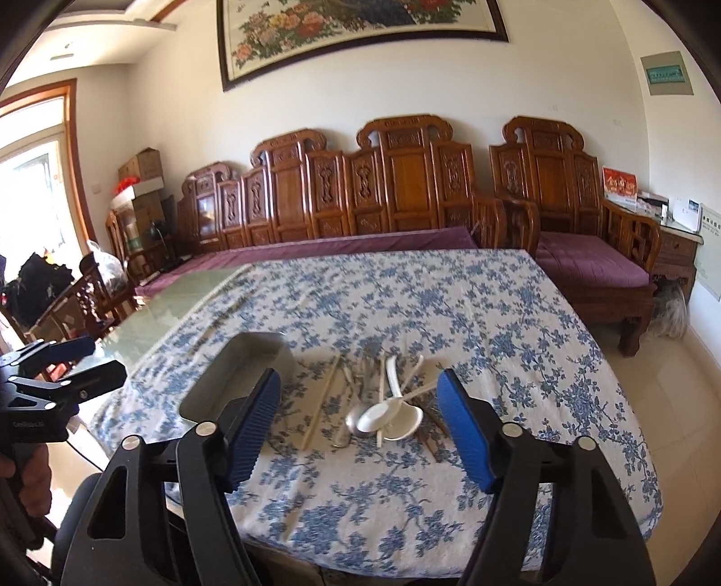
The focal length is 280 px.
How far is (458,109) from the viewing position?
45.60 inches

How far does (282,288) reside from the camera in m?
0.750

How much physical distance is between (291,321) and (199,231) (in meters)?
1.699

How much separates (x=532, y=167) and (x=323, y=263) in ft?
4.025

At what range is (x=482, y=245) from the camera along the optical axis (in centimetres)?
112.4

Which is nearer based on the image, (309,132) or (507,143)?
(507,143)

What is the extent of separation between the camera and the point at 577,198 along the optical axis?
1094 mm

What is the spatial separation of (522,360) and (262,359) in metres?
0.448

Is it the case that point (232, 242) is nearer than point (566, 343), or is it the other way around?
point (566, 343)

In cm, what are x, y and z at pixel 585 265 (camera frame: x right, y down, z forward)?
(85.1, -14.5, 77.9)

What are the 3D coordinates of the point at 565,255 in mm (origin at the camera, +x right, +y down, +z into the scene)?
(817, -192, 866)

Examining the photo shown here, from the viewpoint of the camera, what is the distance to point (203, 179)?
1645mm

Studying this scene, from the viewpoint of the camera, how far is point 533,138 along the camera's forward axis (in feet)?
3.525

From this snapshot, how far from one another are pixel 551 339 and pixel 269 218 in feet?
5.319

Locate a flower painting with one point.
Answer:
(360,32)

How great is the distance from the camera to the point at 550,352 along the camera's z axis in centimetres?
37.9

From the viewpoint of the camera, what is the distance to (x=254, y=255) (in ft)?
4.907

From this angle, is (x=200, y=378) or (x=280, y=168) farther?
(x=280, y=168)
